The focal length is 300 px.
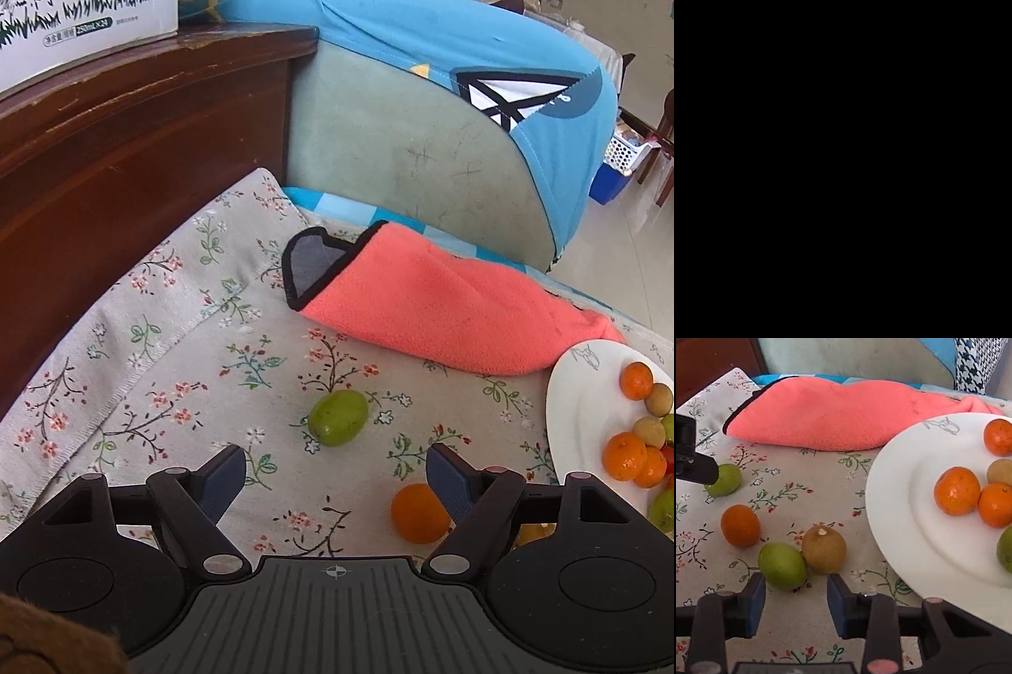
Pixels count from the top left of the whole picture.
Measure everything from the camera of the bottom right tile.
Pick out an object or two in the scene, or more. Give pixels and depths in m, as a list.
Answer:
- brown fruit (824,549): 0.179 m
- white plate (899,496): 0.215 m

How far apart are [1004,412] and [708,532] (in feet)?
1.074

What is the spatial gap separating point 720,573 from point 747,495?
82mm

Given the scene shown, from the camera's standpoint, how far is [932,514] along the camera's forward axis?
207 millimetres

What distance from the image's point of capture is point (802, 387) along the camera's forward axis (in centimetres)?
32.8

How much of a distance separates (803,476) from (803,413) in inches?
2.99

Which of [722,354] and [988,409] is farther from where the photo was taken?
[722,354]

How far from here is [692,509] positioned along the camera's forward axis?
255mm

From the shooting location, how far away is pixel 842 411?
0.286 m

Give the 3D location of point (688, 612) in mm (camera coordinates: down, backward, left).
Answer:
(34, -81, 48)

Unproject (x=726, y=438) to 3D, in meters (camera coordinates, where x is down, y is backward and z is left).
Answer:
(-0.085, -0.345, 0.142)

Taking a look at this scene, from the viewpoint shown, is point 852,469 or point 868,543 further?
point 852,469

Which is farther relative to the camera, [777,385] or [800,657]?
[777,385]

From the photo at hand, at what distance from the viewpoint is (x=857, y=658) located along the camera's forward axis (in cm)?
15.1

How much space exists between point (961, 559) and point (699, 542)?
0.652ft

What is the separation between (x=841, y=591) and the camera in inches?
4.24

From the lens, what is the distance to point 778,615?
176 millimetres

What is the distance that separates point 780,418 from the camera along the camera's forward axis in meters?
0.301
